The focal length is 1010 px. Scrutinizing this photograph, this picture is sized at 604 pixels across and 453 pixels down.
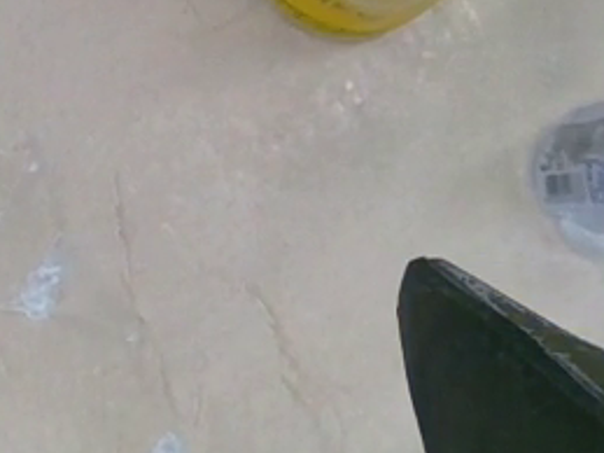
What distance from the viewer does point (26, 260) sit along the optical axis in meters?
0.33

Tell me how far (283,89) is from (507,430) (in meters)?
0.24

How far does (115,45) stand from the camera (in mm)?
330

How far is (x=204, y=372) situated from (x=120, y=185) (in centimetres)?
6.7

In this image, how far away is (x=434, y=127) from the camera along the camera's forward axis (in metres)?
0.36

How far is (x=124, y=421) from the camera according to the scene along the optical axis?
33.3 centimetres

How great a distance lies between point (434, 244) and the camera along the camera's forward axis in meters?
0.36

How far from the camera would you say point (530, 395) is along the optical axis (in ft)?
0.35

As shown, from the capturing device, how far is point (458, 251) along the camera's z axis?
35.8 cm

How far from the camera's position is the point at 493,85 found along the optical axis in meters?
0.36

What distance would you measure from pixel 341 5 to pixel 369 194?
0.235ft

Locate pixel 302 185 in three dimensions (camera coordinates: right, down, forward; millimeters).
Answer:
(-1, -14, 346)

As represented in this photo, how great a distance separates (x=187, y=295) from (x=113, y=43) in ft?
0.29

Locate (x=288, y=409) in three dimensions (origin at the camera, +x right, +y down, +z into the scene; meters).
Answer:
(-0.006, 0.060, 0.346)

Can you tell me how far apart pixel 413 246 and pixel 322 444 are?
0.238 feet

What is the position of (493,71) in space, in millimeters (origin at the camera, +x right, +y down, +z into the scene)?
(65, -55, 360)

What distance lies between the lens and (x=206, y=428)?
13.37 inches

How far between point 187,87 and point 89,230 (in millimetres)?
58
